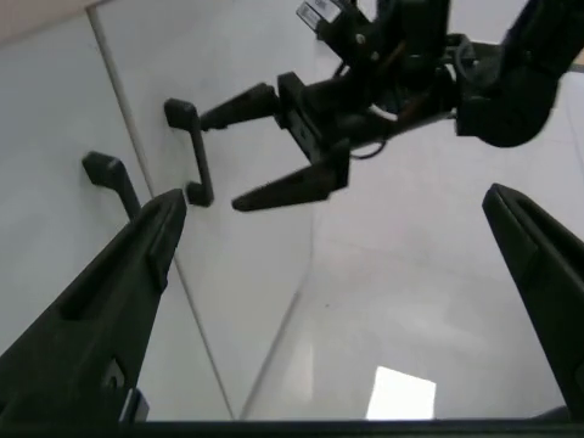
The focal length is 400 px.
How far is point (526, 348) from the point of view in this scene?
88.9 centimetres

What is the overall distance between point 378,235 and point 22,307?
0.956 meters

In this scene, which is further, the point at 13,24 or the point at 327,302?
the point at 327,302

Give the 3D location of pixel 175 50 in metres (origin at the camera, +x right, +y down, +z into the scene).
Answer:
(-0.100, -0.147, 0.351)

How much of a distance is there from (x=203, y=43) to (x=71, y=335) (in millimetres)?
365

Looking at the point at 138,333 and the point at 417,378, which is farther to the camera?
the point at 417,378

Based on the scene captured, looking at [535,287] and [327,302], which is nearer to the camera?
[535,287]

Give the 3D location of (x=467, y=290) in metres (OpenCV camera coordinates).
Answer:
(0.452, 0.182, 0.997)

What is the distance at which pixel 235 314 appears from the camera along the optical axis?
0.601 meters

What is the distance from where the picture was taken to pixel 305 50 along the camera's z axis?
63.2cm

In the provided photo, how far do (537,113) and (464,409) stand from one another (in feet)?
2.264

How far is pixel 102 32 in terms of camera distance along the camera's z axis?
0.275 m

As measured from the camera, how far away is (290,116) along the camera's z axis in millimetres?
370

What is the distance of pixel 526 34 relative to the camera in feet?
0.986

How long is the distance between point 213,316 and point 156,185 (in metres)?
0.230

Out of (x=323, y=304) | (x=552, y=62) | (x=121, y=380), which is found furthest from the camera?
(x=323, y=304)

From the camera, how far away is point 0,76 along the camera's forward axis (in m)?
0.219

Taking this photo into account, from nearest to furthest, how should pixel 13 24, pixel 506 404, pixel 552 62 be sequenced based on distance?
pixel 13 24 → pixel 552 62 → pixel 506 404

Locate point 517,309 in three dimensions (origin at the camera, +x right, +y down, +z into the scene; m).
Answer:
(0.562, 0.225, 0.959)

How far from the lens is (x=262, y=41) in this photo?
1.629 feet

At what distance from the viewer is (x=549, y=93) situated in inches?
12.34

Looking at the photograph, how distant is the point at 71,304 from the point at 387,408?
839mm

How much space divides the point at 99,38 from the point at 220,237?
0.903ft
